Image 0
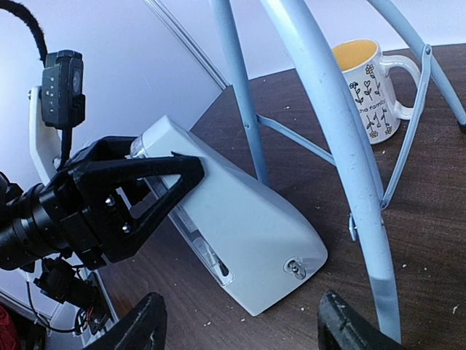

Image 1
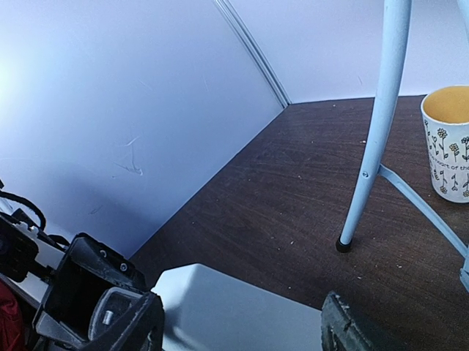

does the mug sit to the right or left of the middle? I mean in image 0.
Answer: right
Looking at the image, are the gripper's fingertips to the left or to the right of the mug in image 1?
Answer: left
